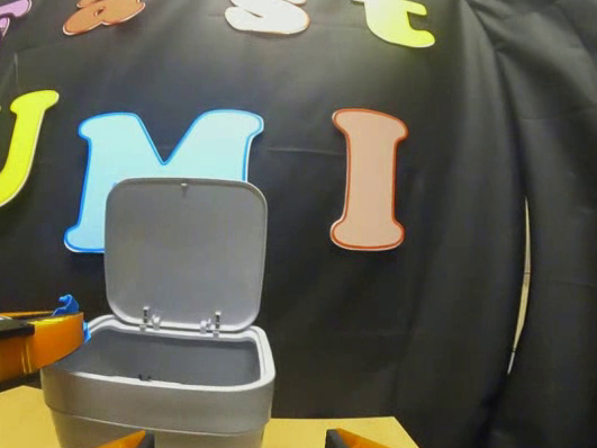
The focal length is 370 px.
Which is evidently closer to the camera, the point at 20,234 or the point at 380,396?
the point at 20,234

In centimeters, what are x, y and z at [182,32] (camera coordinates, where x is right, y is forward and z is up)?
(-21.6, 63.1, 47.8)

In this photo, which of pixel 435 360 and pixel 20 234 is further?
pixel 435 360

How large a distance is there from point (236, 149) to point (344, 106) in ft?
0.753

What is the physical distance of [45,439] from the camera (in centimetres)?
36.2

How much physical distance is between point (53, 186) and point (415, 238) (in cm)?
69.5

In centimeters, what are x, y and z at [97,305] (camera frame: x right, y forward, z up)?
(-35.7, 54.6, -15.6)

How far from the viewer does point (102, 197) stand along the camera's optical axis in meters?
0.548

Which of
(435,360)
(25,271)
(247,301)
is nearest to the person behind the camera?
(247,301)

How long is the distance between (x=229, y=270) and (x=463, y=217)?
1.641 ft

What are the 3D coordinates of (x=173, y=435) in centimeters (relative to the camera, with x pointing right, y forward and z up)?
(-8.2, 19.2, -16.2)

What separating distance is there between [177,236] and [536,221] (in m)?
0.643

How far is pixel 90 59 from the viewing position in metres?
0.594

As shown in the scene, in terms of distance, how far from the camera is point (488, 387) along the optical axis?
0.616 meters

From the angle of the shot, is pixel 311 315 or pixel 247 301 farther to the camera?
pixel 311 315

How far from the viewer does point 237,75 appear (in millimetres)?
629

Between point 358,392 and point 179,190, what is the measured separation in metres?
0.563

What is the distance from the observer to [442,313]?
0.659 meters

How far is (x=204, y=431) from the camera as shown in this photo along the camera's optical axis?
19.6cm

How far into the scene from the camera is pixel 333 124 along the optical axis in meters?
0.639

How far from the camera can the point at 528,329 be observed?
567 mm

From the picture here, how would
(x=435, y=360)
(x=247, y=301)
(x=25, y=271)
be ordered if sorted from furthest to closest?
1. (x=435, y=360)
2. (x=25, y=271)
3. (x=247, y=301)

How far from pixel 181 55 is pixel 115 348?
0.619m
